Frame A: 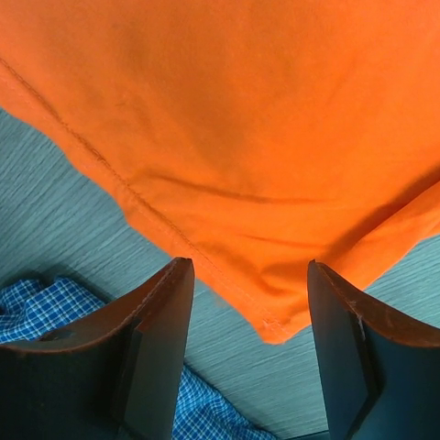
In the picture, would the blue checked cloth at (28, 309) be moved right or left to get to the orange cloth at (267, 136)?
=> Right
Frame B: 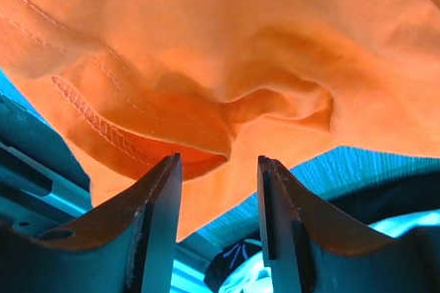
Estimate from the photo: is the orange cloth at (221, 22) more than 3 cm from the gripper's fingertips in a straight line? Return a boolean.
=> True
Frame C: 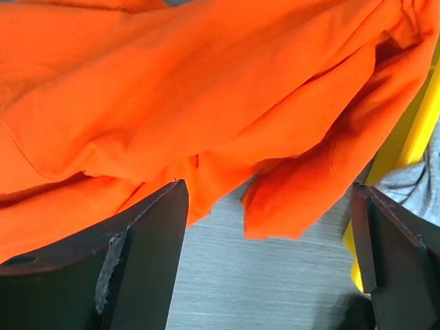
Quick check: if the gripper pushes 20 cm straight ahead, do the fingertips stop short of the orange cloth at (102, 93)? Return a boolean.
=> False
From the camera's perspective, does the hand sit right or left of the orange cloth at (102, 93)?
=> Right
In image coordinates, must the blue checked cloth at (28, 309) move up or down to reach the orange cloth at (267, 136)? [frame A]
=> Up
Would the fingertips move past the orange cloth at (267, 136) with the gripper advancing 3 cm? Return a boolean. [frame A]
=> False
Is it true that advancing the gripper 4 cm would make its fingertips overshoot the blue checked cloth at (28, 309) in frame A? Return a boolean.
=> True
